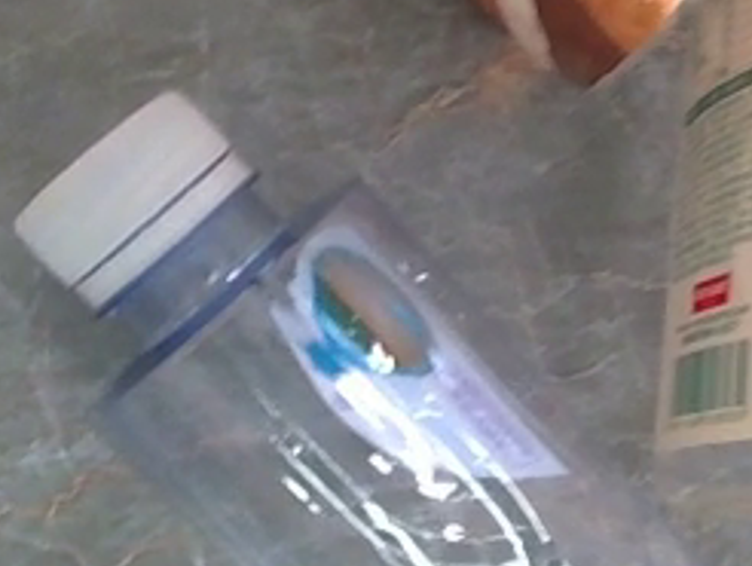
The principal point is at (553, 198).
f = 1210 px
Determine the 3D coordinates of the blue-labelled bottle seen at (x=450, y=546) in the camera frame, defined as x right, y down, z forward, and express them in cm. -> (-1.5, 5.1, 17.6)
